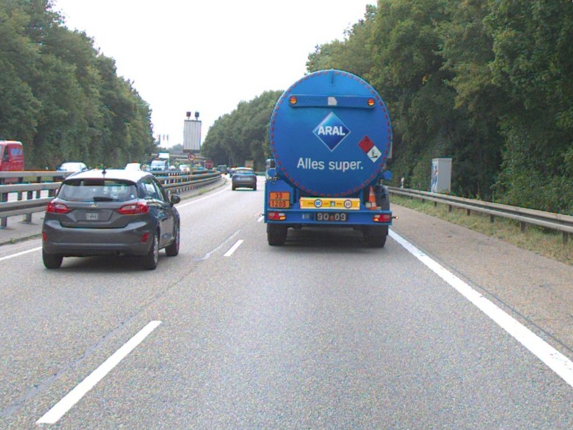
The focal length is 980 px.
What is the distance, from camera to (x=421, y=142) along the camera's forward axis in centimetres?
5558

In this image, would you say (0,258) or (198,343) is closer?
(198,343)

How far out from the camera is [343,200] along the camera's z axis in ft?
59.7

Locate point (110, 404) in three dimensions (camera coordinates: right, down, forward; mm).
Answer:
(-1135, 1167, 6493)

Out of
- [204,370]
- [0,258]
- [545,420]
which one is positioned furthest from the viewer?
[0,258]

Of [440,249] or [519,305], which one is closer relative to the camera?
[519,305]

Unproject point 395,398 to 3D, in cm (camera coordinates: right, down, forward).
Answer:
(74, 119, 667)

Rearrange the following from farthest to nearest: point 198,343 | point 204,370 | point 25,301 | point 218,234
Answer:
1. point 218,234
2. point 25,301
3. point 198,343
4. point 204,370

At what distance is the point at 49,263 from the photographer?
14136 millimetres

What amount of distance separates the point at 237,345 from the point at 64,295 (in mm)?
3996

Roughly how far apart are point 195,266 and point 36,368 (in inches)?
321

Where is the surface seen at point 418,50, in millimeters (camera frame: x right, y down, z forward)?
(6240, -7410, 45779)

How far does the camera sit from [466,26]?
3512cm

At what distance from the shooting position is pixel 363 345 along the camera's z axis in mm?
8688

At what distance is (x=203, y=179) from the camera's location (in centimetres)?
7462

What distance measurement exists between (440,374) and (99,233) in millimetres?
7212

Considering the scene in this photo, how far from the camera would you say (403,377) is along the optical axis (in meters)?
7.38

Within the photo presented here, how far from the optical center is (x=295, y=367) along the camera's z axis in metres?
7.75

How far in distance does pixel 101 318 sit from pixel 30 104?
71079 mm

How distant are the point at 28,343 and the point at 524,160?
30603 millimetres

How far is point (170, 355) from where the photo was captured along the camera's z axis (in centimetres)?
823

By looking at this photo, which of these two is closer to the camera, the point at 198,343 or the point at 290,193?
the point at 198,343

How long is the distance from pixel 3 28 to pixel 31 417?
244ft
